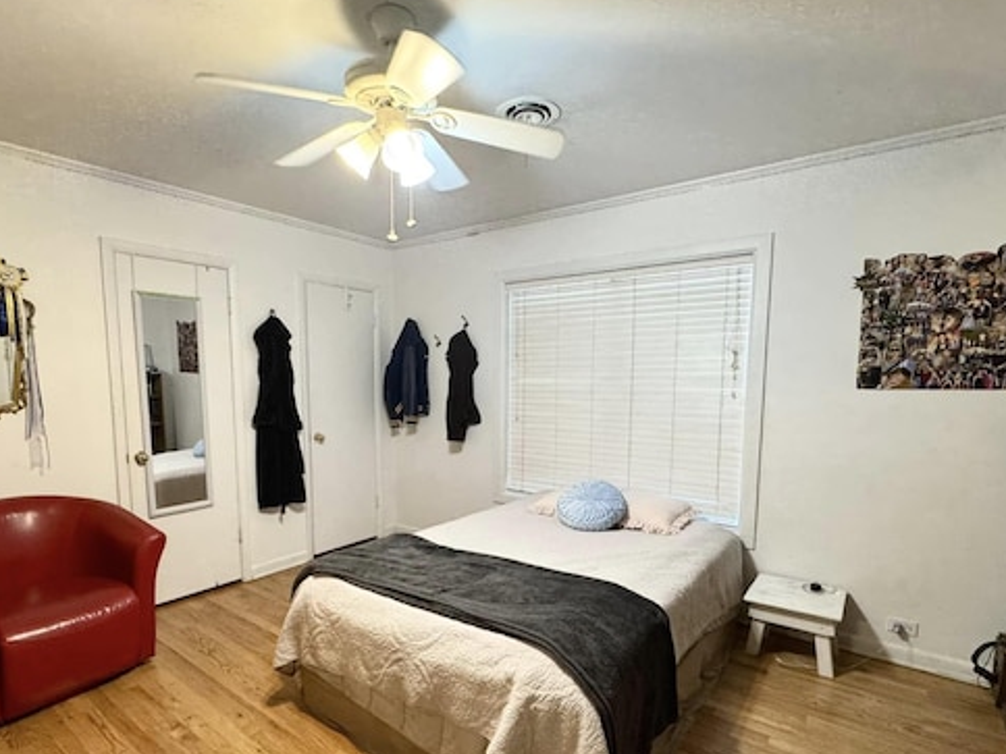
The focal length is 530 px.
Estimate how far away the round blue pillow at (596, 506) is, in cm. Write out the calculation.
Opposite edges: (555, 505), (628, 505)
Physical span ≈ 40.2 cm
Span in pixels = 628 - 555 = 73 px
Depth = focal length × physical span / span in pixels = 530 × 40.2 / 73 = 291.9 cm
